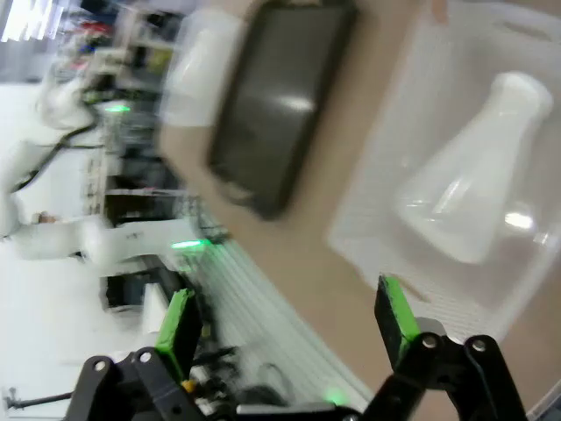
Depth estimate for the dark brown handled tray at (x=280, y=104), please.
About 52.4 centimetres.
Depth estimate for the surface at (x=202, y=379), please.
About 95.6 centimetres.
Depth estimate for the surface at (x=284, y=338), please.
About 75.0 centimetres.
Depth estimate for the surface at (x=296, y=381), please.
About 73.0 centimetres.
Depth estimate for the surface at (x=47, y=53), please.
About 304.2 centimetres.
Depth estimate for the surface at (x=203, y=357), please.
About 80.2 centimetres.
